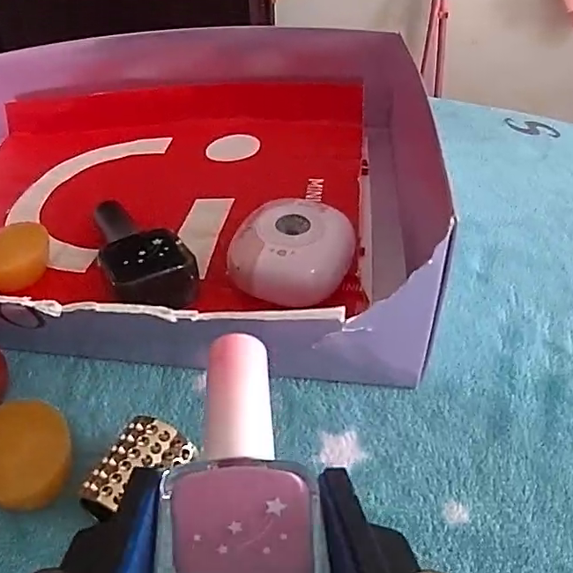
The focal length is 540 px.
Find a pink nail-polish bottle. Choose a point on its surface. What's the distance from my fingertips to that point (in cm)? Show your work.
Where the fingertips would meet: pixel (241, 495), depth ~ 12.9 cm
Pink nail-polish bottle: pixel (242, 560), depth ~ 9.8 cm
Forward = object depth - fingertip depth = 9.8 - 12.9 = -3.1 cm
Right of the fingertips ~ 0.0 cm
Down from the fingertips ~ 0.4 cm
Straight-line distance = sqrt(forward**2 + right**2 + down**2) = sqrt((-3.1)**2 + 0.0**2 + 0.4**2) = 3.1 cm
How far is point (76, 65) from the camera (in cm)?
31.5
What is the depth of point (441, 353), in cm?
18.4
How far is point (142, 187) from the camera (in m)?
0.282
